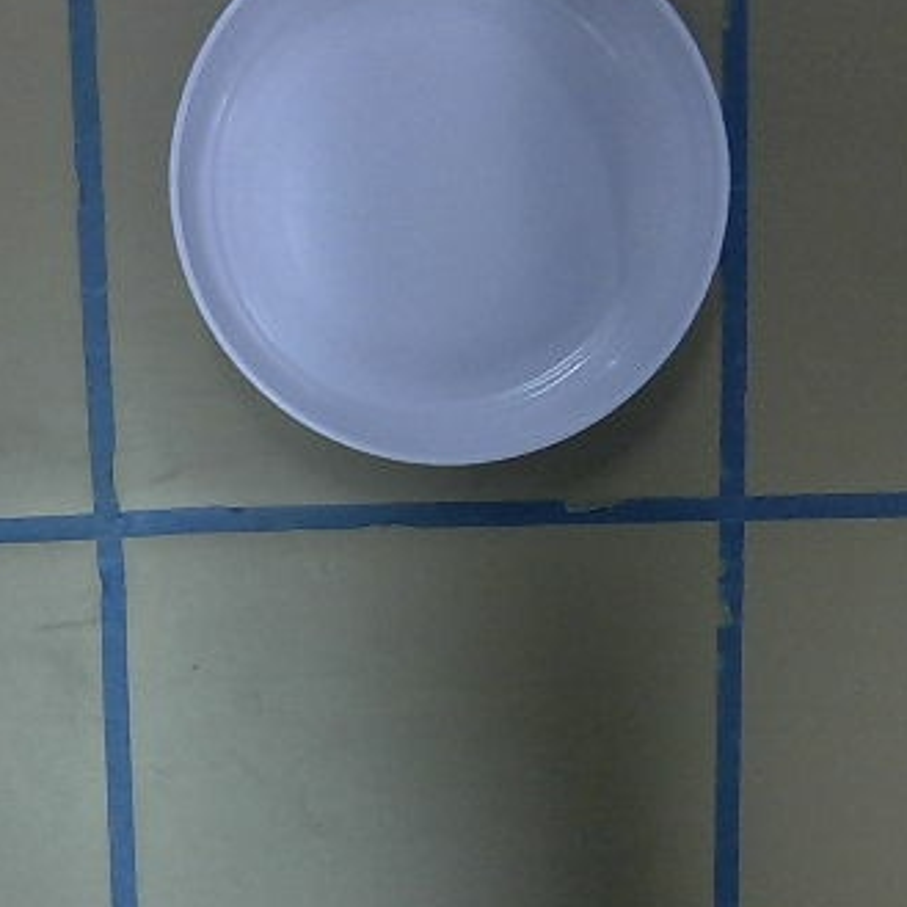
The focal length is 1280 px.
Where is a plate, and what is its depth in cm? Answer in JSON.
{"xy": [453, 166], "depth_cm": 47.9}
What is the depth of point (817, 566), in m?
0.502
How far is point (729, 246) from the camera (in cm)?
48.7
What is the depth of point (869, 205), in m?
0.485
